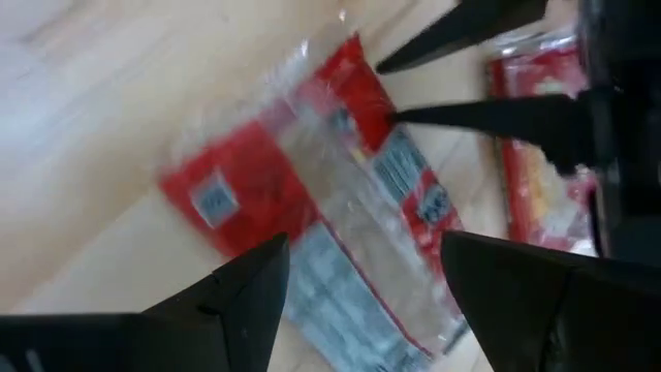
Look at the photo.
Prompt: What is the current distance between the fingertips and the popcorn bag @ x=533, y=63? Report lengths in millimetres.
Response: 213 millimeters.

